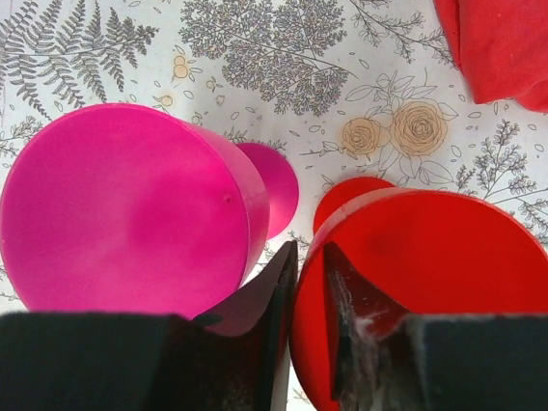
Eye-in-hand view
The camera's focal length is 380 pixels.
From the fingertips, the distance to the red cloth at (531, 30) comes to 19.1 centimeters.
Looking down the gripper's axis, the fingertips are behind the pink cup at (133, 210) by 3.1 centimeters.
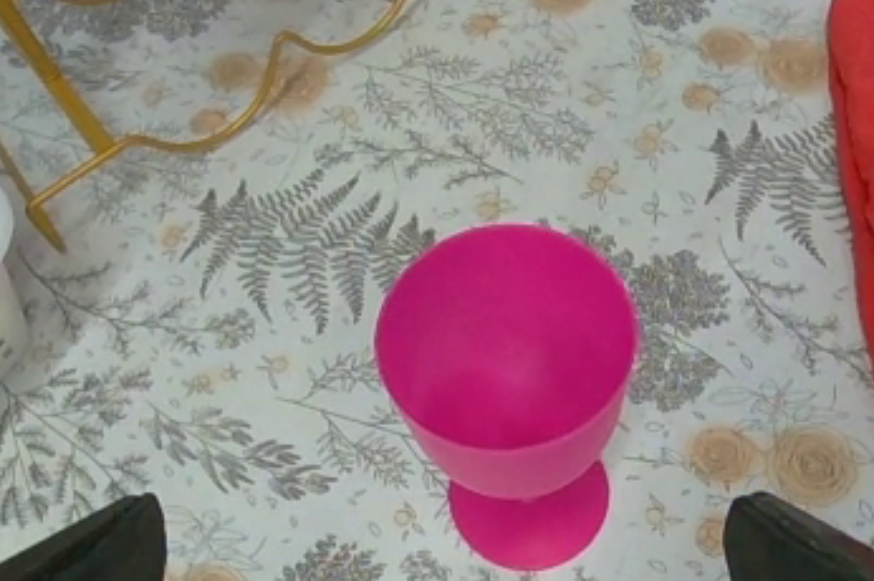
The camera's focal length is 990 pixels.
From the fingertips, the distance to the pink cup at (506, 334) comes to 24.4 centimeters.
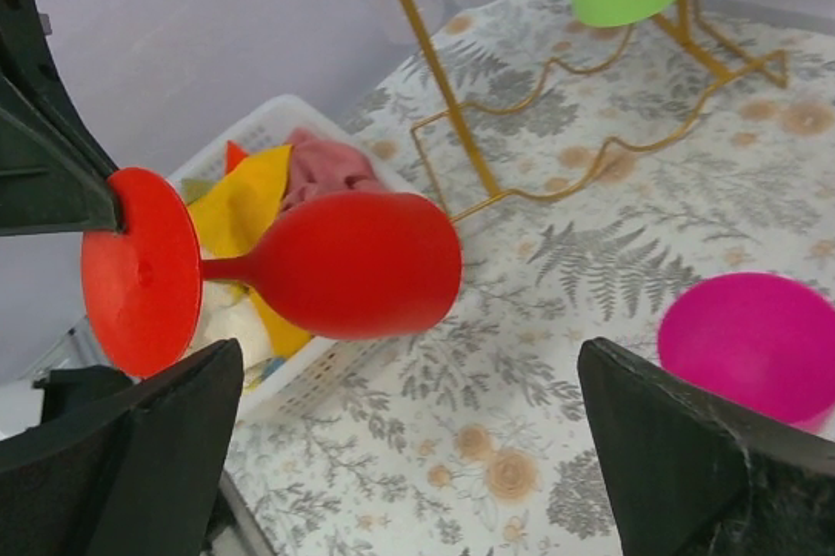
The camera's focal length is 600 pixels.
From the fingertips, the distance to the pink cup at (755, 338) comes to 27.1 centimeters.
